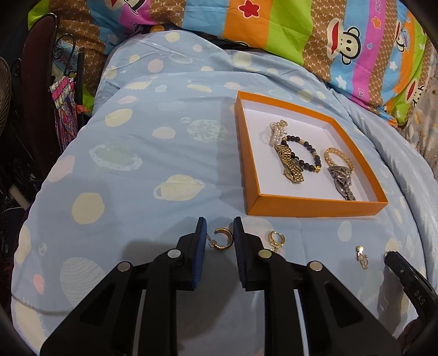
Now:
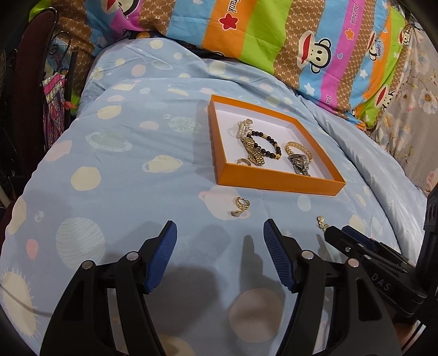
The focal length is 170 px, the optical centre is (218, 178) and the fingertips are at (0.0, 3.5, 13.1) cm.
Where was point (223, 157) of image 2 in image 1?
[254, 179]
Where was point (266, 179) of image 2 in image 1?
[307, 208]
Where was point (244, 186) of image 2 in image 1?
[280, 215]
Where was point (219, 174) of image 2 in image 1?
[250, 202]
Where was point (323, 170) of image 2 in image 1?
[365, 184]
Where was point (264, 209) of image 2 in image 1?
[301, 247]
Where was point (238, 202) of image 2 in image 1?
[271, 239]
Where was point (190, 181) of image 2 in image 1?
[213, 212]
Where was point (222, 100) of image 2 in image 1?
[250, 98]
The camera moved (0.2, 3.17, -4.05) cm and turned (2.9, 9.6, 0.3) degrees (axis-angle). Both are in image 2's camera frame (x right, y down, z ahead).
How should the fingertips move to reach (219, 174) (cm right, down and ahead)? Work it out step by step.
In image 1: (250, 202)
Lens distortion: small
With the camera's turn undone = (250, 202) rotated by (-2.9, -9.6, -0.3) degrees = (221, 210)
Disparity in y = 210 − 174 = 36 px
Pixels from centre = 210 − 178 = 32 px
Depth = (focal length × move down − pixels from centre × move ahead) / disparity = (170 × 3.17 − 32 × (-4.05)) / 36 = (538.9 − (-129.6)) / 36 = 668.5 / 36 = 18.6 cm
Right of the camera = (x − centre x) × depth / focal length = (219 − 218) × 18.6 / 170 = 0.1 cm
Down from the camera = (y − centre y) × depth / focal length = (174 − 178) × 18.6 / 170 = -0.4 cm
From the fingertips = (right, down, depth) − fingertips = (0.1, -0.4, 18.6) − (0.0, 3.5, 13.1) = (0.1, -3.9, 5.5) cm
Between the fingers? no
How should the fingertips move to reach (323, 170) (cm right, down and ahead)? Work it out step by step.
In image 1: (365, 184)
Lens distortion: too large to triangulate
Estimated depth ≈ 26.5 cm
Right of the camera ≈ 19.0 cm
Down from the camera ≈ -1.4 cm
From the fingertips = (right, down, depth) − fingertips = (19.0, -1.4, 26.5) − (0.0, 3.5, 13.1) = (19.0, -4.9, 13.4) cm
Between the fingers? no
